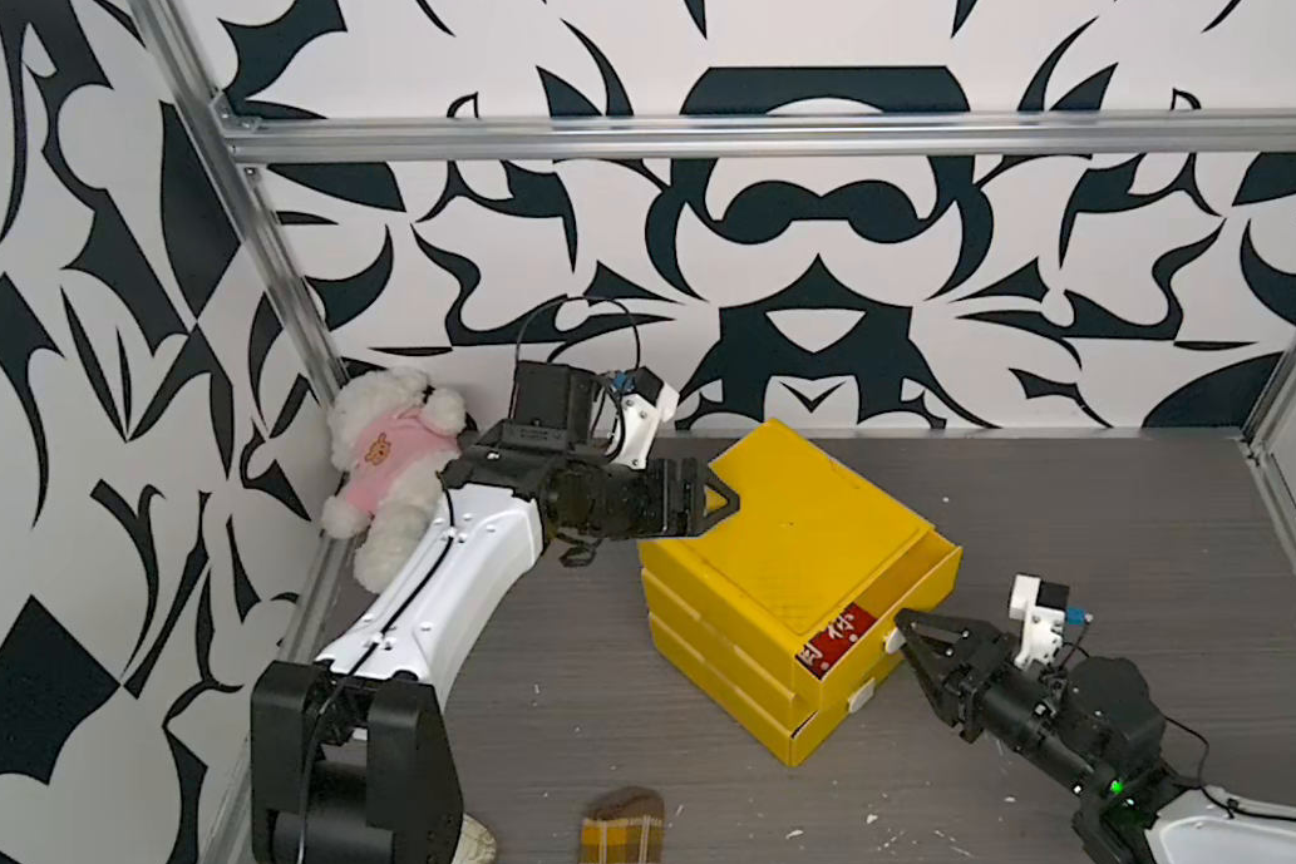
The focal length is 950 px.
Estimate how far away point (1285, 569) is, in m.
1.127
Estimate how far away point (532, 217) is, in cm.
102.7
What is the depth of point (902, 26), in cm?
88.1
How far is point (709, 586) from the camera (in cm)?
81.6
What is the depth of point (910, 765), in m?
0.944
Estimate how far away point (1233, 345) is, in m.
1.175
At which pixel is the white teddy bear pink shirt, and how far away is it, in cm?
(392, 433), 109.3 cm
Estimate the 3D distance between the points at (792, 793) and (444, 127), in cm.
73.8
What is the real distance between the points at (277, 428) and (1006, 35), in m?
0.879
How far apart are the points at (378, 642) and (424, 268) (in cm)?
68.8
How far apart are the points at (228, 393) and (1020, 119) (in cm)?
86.2
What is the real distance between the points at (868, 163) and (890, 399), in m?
0.324
